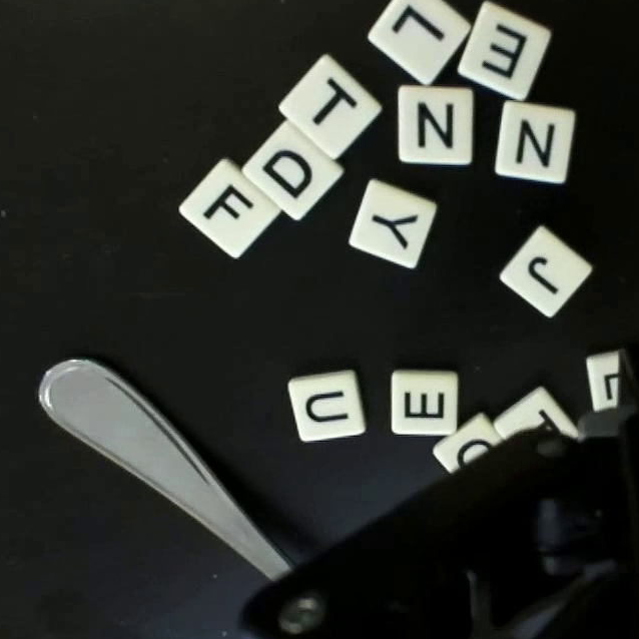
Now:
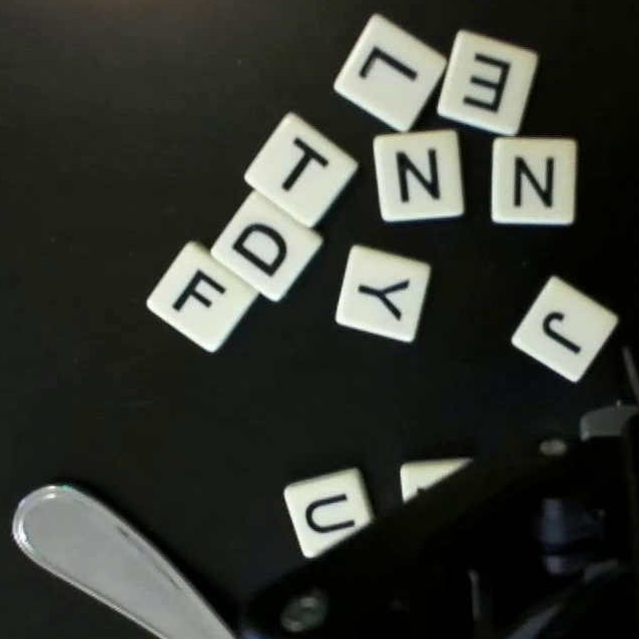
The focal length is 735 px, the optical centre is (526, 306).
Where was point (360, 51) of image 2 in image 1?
[394, 7]
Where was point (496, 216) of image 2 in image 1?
[499, 169]
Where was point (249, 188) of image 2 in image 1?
[283, 118]
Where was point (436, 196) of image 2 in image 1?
[449, 145]
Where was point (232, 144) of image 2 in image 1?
[270, 76]
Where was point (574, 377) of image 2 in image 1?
[549, 313]
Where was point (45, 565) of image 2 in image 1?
[64, 425]
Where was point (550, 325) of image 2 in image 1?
[534, 267]
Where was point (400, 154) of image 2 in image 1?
[421, 104]
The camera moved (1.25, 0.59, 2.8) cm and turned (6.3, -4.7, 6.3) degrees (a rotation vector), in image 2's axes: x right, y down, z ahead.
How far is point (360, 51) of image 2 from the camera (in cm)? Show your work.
Same point in image 1: (394, 7)
Lens distortion: small
With the camera's turn undone = (394, 7) rotated by (-6.3, 4.7, -6.3) degrees = (433, 113)
Parallax in x = 433 - 360 = 73 px
Pixels from centre = 433 - 526 = -93 px
Depth = (focal length * move right - pixels from centre * move ahead) / parallax = (735 * 1.25 - (-93) * 2.8) / 73 = (918.75 - (-260.4)) / 73 = 1179.15 / 73 = 16.2 cm
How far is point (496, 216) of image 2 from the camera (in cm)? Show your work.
Same point in image 1: (499, 169)
Lens distortion: small
With the camera's turn undone = (499, 169) rotated by (-6.3, 4.7, -6.3) degrees = (549, 252)
Parallax in x = 549 - 496 = 53 px
Pixels from centre = 549 - 526 = 23 px
Depth = (focal length * move right - pixels from centre * move ahead) / parallax = (735 * 1.25 - 23 * 2.8) / 53 = (918.75 - 64.4) / 53 = 854.35 / 53 = 16.1 cm
